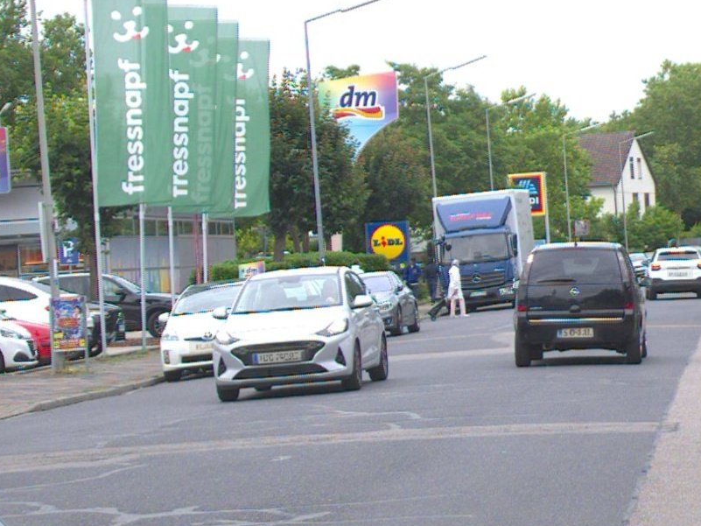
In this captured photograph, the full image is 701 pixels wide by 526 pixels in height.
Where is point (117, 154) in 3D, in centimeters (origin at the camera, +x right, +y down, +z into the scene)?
(-525, -243, 6818)

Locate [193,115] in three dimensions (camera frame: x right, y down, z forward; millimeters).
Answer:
(-2919, -2745, 56361)

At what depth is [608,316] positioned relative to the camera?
126 feet

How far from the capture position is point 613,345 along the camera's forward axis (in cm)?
3912

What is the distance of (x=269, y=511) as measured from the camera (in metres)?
17.7

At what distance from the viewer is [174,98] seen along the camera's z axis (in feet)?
185

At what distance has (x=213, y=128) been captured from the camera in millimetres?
59942

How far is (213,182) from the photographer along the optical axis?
5999cm

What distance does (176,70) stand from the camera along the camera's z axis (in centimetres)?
5645

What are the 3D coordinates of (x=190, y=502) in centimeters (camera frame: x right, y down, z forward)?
(-99, 148, 1873)

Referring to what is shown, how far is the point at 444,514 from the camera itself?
1724cm

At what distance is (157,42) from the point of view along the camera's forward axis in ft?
185
